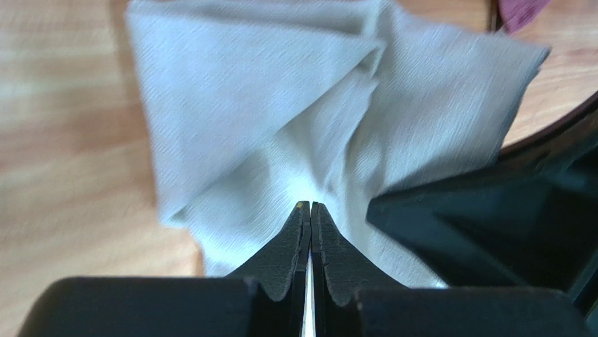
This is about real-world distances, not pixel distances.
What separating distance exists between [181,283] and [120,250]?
0.136 metres

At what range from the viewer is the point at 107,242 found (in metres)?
0.149

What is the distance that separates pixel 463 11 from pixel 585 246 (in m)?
0.157

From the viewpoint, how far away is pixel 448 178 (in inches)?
5.45

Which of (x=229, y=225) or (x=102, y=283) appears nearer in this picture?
(x=102, y=283)

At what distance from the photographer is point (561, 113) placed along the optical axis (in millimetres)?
339

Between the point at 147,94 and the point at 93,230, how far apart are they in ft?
0.188

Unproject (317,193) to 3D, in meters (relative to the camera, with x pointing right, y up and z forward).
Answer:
(0.008, -0.011, 0.163)

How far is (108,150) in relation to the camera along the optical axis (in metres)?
0.136

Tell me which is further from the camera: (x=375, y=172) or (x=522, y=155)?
(x=375, y=172)

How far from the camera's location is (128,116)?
0.135 m

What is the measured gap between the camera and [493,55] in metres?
0.131

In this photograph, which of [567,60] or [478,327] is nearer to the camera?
[478,327]

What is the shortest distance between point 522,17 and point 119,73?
22.6 cm

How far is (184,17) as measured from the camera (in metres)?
0.126

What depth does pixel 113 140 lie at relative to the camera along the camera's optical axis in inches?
5.33

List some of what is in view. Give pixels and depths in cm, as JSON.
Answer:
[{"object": "napkin", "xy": [268, 101], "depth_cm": 14.3}]

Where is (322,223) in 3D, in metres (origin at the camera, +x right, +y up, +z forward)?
(0.008, -0.017, 0.118)
